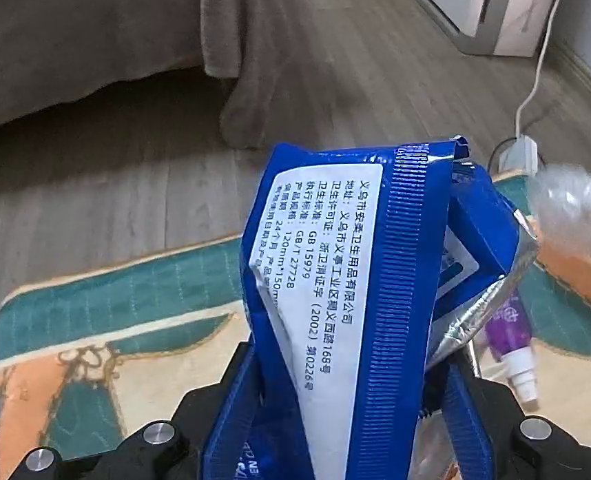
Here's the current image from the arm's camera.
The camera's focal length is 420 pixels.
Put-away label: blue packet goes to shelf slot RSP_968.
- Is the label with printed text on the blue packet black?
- No, it's white
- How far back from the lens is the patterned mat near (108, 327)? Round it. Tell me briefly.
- 29 cm.
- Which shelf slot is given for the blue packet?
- RSP_968
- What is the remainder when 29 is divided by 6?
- 5
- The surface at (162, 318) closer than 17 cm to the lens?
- no
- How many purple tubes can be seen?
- One
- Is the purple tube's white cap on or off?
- On
